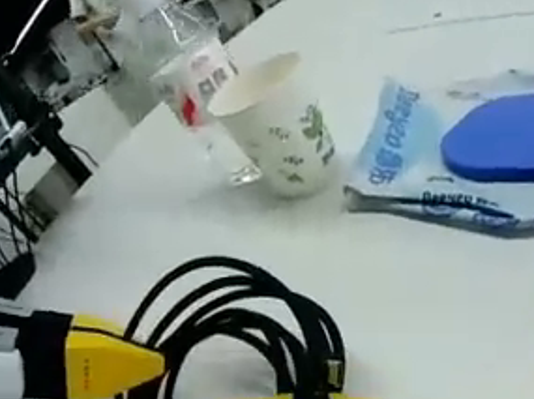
<question>If the robot clears objects from right to left in the image, which does it pick first, the blue-and-white wipes packet located at x=398, y=175 or the cup?</question>
<answer>The blue-and-white wipes packet</answer>
<question>Suppose someone at the camera is told the cup is rightward of the blue-and-white wipes packet located at x=398, y=175. Were they told the truth?</question>
<answer>No</answer>
<question>Ranking the objects by how close they appear to the image's bottom edge, closest first, does the blue-and-white wipes packet located at x=398, y=175 rank above the cup?</question>
<answer>Yes</answer>
<question>Suppose the image is mirrored top-to-bottom; is the cup then positioned higher in it than the blue-and-white wipes packet located at x=398, y=175?</question>
<answer>No</answer>
